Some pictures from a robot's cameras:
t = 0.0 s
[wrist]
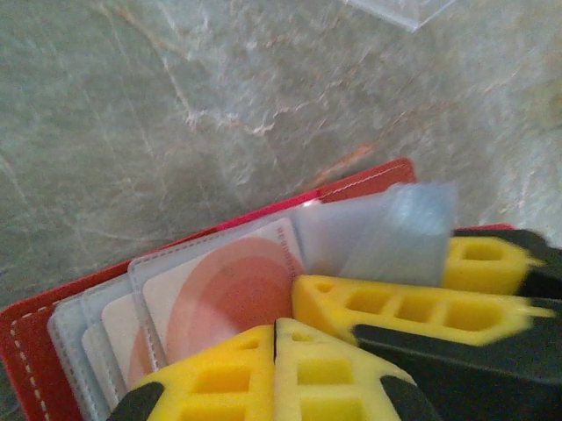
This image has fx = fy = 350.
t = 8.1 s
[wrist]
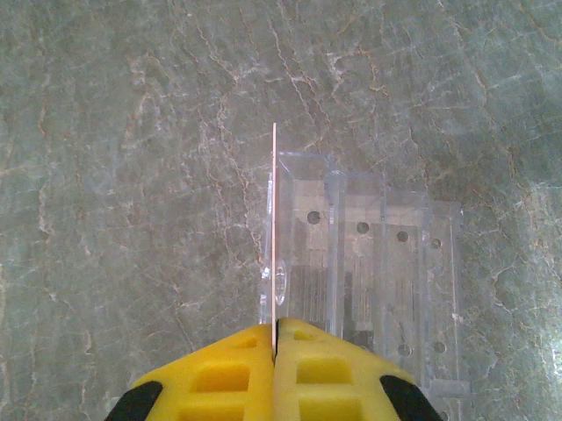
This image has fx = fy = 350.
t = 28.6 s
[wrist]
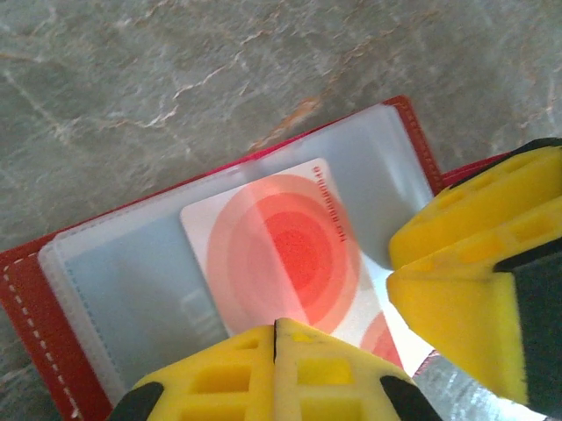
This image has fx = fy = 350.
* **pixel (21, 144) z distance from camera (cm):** 8.8
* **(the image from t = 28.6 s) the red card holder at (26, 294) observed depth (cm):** 7.9
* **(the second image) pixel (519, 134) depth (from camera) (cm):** 22.4
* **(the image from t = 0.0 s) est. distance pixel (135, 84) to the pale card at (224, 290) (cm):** 6.4
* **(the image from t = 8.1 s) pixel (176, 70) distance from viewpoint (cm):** 27.0
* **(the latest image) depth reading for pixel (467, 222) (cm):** 11.8
